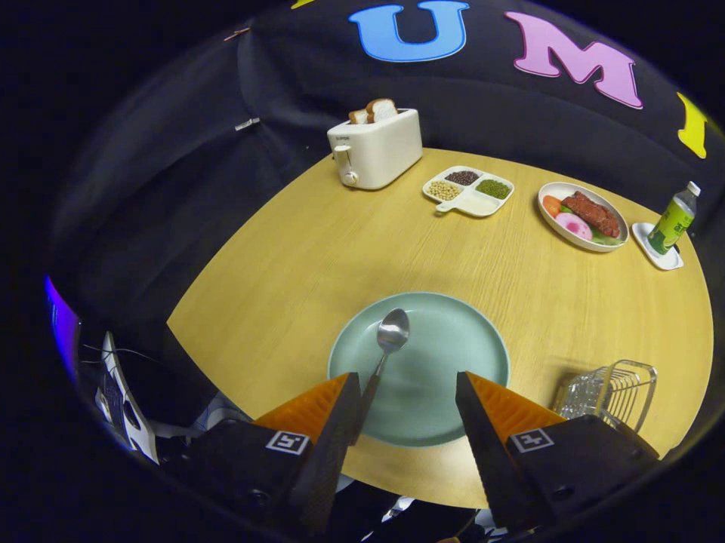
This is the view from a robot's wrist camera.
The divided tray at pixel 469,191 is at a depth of 42.3 centimeters.
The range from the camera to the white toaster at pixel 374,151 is 43.3 centimeters.
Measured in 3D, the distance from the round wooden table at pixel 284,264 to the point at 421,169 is 40.7 centimeters.
